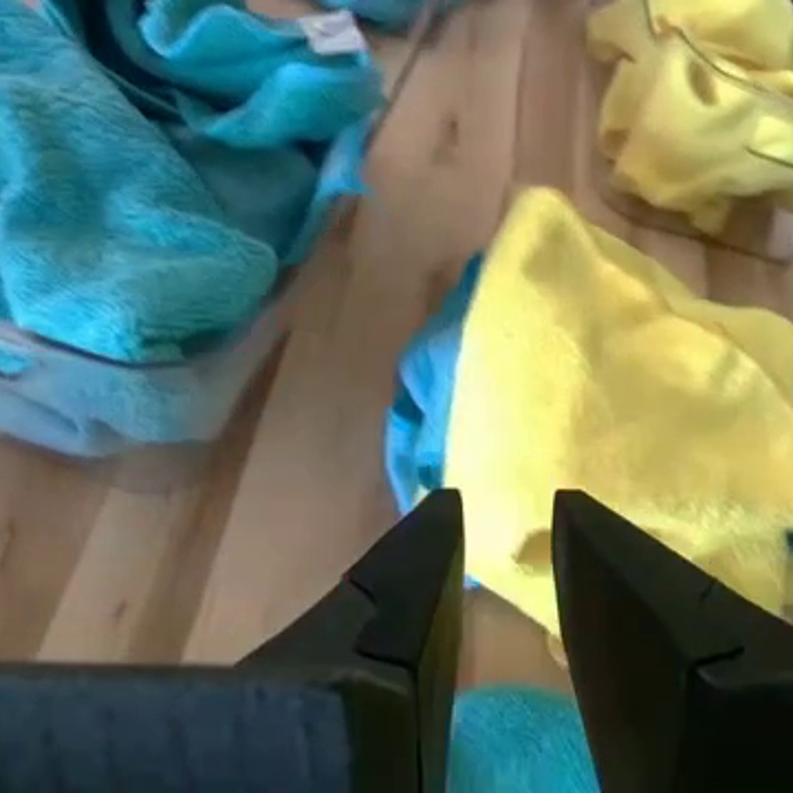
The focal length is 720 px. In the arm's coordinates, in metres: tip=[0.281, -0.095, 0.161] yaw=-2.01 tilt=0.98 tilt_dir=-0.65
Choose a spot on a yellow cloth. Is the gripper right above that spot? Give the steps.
Yellow cloth: pixel (648, 397)
Going straight down, the gripper lands at: (335, 728)
Gap right in the image: about 0.091 m
Gap up in the image: about 0.102 m
Image right, in the arm's axes = (cos(yaw), sin(yaw)) = (cos(-2.01), sin(-2.01)) = (-0.425, -0.905)
Image up, in the arm's axes = (-sin(yaw), cos(yaw)) = (0.905, -0.425)
Move = gap right * image right + gap up * image up = 0.091 * (-0.425, -0.905) + 0.102 * (0.905, -0.425) = (0.054, -0.126) m
New position = tip + move = (0.281, -0.095) + (0.054, -0.126) = (0.335, -0.221) m
Length of the move = sqrt(0.054^2 + (-0.126)^2) = 0.137 m
Lined up (within 0.02 m)? 0.137 >= 0.02, so no
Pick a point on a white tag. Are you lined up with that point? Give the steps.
White tag: pixel (335, 36)
Going straight down, the gripper lands at: (335, 728)
Gap right in the image: about -0.040 m
Gap up in the image: about 0.213 m
Image right, in the arm's axes = (cos(yaw), sin(yaw)) = (cos(-2.01), sin(-2.01)) = (-0.425, -0.905)
Image up, in the arm's axes = (-sin(yaw), cos(yaw)) = (0.905, -0.425)
Move = gap right * image right + gap up * image up = -0.040 * (-0.425, -0.905) + 0.213 * (0.905, -0.425) = (0.210, -0.054) m
New position = tip + move = (0.281, -0.095) + (0.210, -0.054) = (0.491, -0.149) m
Length of the move = sqrt(0.210^2 + (-0.054)^2) = 0.217 m
Lined up (within 0.02 m)? 0.217 >= 0.02, so no
